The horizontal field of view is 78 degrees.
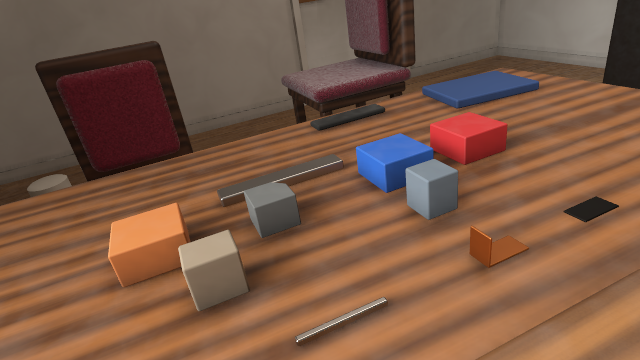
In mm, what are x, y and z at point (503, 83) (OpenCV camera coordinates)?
(440, -231, 940)

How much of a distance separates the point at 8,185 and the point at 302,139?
3171mm

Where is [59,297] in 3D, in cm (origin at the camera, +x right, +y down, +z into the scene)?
(-32.3, 14.6, 48.6)

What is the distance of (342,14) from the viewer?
4.47 meters

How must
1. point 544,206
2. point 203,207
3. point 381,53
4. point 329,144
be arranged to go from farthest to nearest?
point 381,53
point 329,144
point 203,207
point 544,206

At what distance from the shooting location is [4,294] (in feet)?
1.67

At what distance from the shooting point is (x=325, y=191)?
0.63 meters

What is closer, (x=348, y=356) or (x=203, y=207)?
(x=348, y=356)

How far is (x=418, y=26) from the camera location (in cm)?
401.3

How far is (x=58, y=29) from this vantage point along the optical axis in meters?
2.84

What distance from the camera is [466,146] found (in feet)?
2.06

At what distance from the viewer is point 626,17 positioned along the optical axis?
232.7cm

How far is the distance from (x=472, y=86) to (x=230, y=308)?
794mm

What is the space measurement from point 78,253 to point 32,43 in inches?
118.87

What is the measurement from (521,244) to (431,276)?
115 mm

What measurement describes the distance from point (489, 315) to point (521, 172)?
0.30 meters

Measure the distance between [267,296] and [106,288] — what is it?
21.5cm

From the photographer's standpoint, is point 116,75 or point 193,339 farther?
point 116,75

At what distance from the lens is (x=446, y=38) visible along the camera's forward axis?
4202 millimetres

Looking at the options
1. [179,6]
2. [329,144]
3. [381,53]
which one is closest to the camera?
[329,144]

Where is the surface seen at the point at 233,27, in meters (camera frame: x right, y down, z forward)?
(-0.730, -1.287, 3.310)

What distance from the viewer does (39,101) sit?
2955 millimetres

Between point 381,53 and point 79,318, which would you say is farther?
point 381,53
